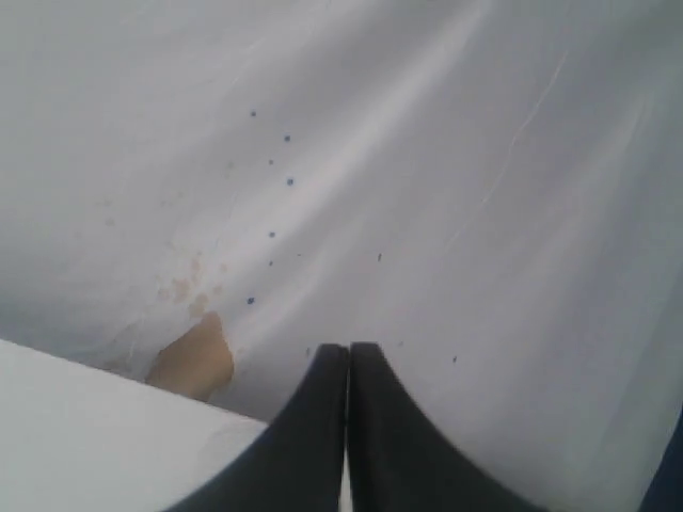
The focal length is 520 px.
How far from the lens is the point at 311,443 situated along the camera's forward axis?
0.248ft

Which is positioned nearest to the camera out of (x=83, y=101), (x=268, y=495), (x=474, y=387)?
(x=268, y=495)

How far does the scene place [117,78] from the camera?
28.88 inches

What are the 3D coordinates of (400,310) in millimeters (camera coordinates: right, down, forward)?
(98, 126, 843)

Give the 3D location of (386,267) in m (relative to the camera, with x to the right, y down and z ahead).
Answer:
(0.075, 0.055, 0.829)

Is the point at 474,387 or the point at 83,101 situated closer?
the point at 83,101

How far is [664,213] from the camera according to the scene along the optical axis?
0.879 metres

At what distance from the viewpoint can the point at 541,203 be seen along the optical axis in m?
0.844

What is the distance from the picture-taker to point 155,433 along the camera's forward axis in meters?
0.618

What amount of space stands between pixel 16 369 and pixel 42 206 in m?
0.233

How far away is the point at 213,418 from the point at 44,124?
46.4 cm

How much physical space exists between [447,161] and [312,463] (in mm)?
775

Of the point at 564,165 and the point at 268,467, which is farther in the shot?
the point at 564,165

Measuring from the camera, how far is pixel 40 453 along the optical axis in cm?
50.5

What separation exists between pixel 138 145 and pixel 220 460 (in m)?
0.528

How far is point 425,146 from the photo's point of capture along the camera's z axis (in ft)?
2.641

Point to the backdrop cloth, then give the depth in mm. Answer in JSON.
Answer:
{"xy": [448, 160], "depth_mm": 813}

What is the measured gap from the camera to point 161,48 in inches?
28.94
